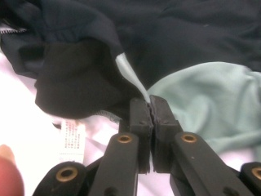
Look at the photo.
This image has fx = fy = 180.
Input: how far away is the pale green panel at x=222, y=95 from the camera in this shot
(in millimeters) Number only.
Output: 162
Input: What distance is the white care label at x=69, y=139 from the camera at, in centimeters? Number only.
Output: 15.9
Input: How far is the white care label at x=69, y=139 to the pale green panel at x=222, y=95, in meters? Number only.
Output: 0.145
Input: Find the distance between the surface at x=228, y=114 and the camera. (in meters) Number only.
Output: 0.156
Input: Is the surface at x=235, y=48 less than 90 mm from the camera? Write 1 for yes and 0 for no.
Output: 0
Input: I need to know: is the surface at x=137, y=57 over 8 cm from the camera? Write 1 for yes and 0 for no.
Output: 1
